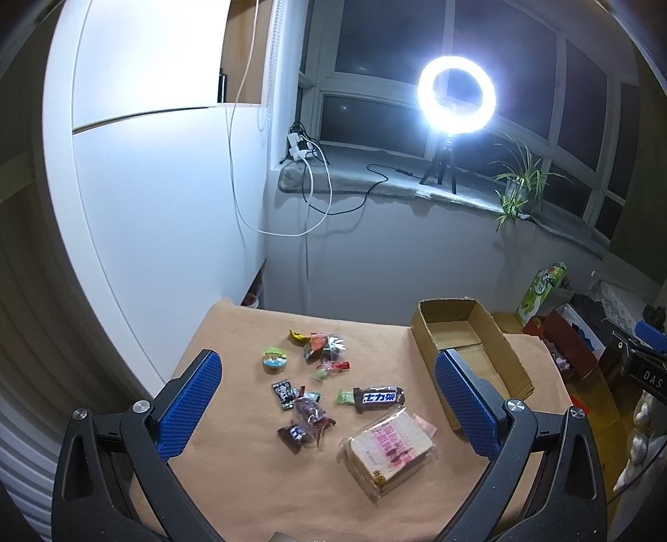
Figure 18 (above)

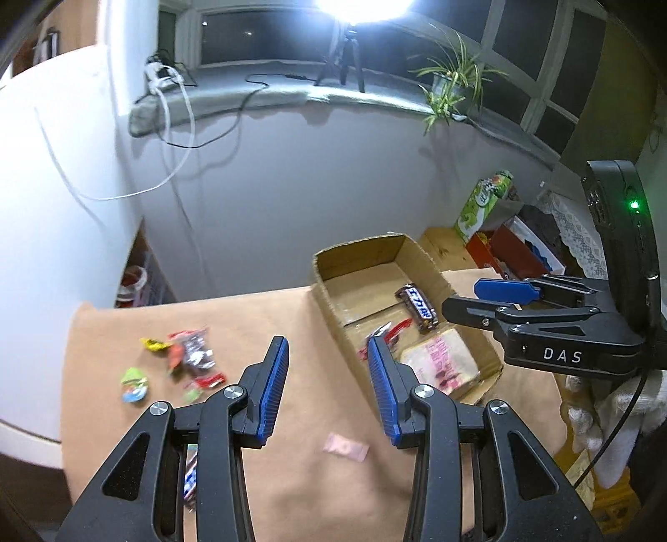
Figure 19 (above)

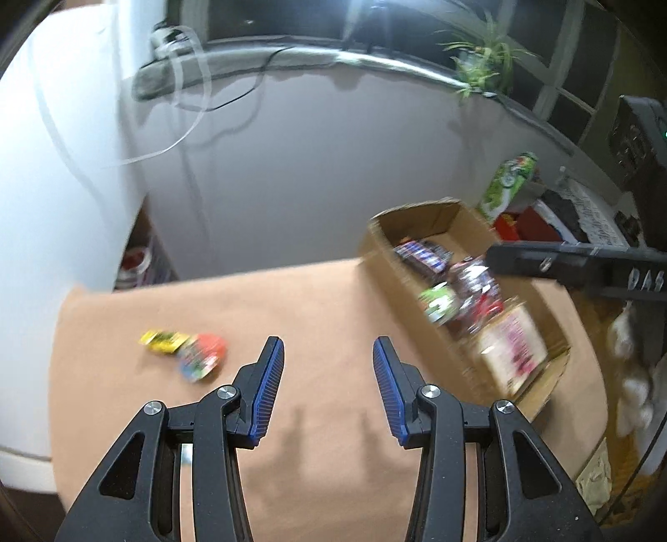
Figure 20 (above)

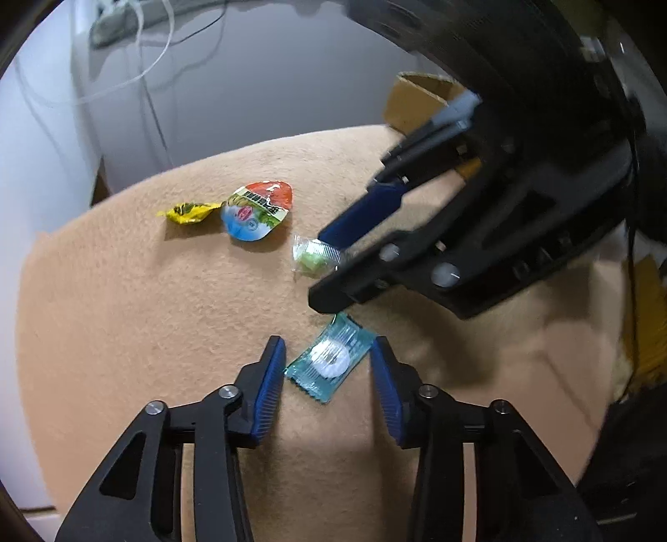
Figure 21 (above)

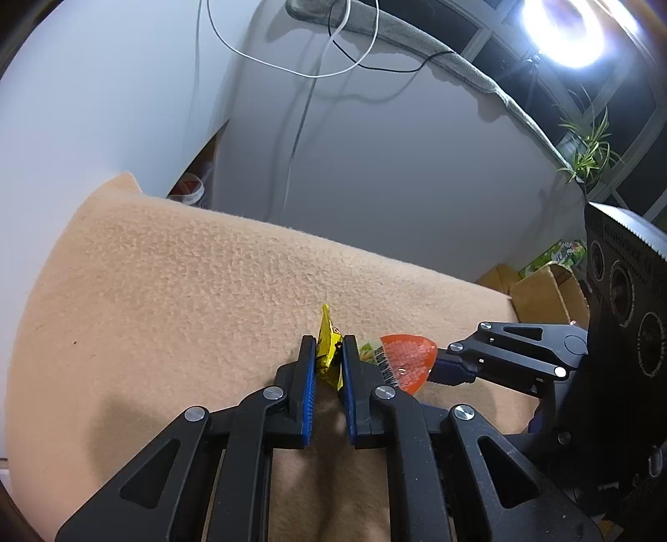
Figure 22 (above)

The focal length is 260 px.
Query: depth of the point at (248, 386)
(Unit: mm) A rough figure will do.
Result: About 112 mm.
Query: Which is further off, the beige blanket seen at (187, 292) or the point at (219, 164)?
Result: The point at (219, 164).
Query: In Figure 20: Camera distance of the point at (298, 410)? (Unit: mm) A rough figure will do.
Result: About 200 mm.
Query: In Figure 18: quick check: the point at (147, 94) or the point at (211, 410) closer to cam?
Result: The point at (147, 94).
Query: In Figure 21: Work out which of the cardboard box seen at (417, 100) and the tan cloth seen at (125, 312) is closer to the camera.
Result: The tan cloth.
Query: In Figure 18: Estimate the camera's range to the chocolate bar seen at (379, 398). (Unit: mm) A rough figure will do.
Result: About 357 mm.
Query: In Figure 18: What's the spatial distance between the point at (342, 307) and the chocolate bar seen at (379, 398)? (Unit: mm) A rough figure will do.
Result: About 664 mm.
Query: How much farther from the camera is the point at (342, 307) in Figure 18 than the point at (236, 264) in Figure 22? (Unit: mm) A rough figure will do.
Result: 875 mm.
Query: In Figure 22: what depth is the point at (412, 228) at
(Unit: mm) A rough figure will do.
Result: About 705 mm.
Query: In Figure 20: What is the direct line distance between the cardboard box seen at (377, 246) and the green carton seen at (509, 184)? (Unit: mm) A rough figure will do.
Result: About 787 mm.
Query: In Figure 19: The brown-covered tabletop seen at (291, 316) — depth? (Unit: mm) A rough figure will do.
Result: About 341 mm.
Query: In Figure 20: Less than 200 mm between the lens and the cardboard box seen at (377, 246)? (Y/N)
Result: N.
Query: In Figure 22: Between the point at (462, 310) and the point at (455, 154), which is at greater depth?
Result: The point at (455, 154).
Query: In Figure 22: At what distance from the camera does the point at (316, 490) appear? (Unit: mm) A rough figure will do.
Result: About 95 mm.
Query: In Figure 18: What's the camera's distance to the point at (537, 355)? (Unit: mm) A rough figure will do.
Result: About 449 mm.
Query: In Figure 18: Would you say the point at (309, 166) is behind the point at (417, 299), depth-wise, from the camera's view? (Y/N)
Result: N.
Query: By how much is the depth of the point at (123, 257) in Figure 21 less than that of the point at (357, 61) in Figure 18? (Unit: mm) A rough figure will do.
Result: 918 mm.
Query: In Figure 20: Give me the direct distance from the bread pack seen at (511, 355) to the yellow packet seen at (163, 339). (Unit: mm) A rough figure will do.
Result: About 343 mm.
